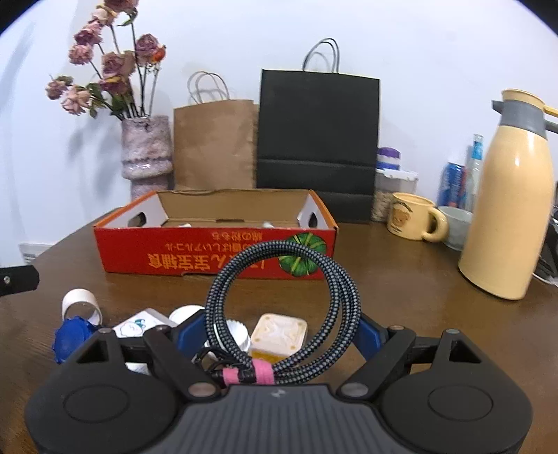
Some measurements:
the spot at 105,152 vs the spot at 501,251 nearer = the spot at 501,251
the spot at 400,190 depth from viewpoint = 52.9 cm
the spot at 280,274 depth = 32.6 cm
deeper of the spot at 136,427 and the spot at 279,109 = the spot at 279,109
